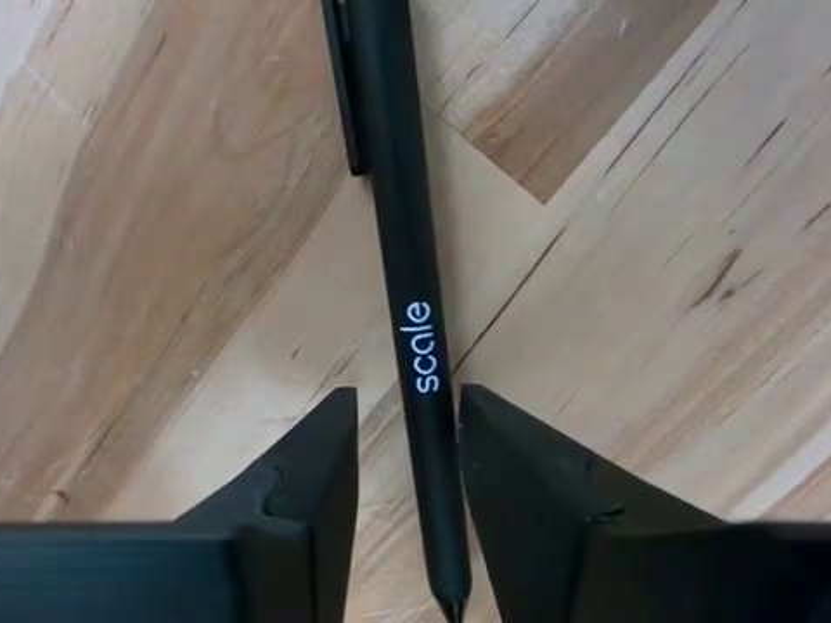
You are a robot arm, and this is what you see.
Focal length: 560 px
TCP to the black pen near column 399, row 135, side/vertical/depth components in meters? 0.005 meters left; 0.052 meters up; 0.000 meters forward
